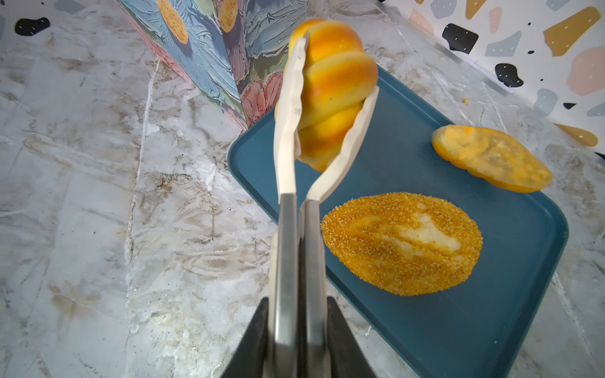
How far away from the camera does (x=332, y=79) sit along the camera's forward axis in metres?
0.11

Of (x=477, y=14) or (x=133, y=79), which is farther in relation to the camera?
(x=477, y=14)

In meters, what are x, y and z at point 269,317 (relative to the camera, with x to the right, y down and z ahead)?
(-0.010, 0.043, 0.075)

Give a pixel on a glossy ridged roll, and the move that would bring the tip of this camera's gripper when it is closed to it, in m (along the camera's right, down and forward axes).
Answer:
(337, 82), offset (0.022, -0.103, 0.020)

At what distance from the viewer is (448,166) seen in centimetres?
29.1

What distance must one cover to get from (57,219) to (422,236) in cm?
40.4

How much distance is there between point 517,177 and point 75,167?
541 mm

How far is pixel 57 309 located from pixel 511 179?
1.717 feet

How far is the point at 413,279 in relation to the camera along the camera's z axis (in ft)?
0.65

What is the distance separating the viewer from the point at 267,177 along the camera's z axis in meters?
0.27

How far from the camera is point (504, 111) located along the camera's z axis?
0.33m

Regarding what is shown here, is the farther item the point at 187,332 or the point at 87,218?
the point at 87,218

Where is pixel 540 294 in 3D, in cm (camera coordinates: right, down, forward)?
(27.5, 11.4, 24.0)

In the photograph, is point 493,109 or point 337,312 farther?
point 493,109

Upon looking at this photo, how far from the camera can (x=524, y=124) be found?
327 mm

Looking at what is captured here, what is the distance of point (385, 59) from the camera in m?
0.35

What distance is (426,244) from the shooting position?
7.76 inches

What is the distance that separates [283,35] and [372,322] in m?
0.30

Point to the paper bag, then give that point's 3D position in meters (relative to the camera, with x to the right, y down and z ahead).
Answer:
(210,55), at (-0.082, -0.116, 0.200)
